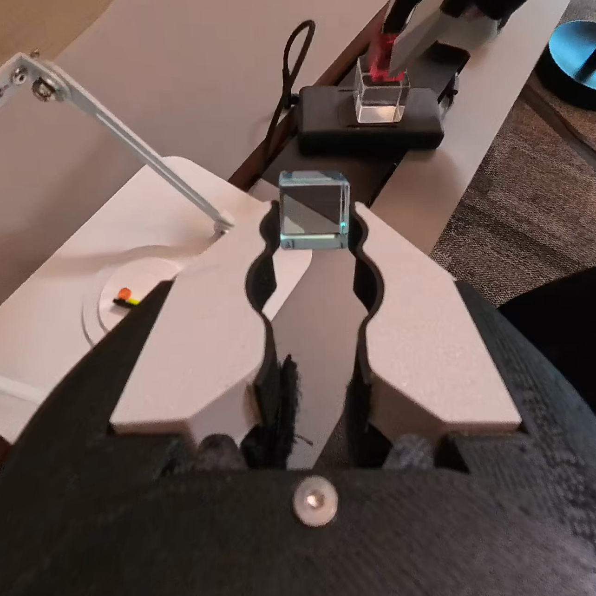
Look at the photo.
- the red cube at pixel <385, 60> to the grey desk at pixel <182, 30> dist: 242mm
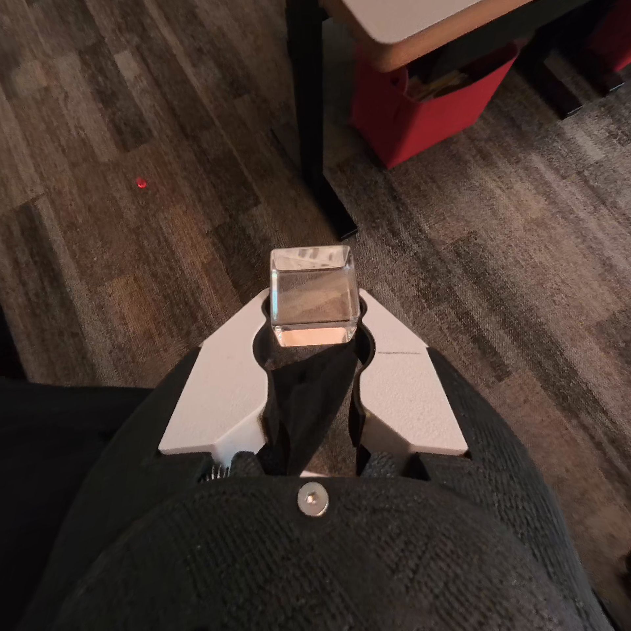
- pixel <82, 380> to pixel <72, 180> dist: 818mm
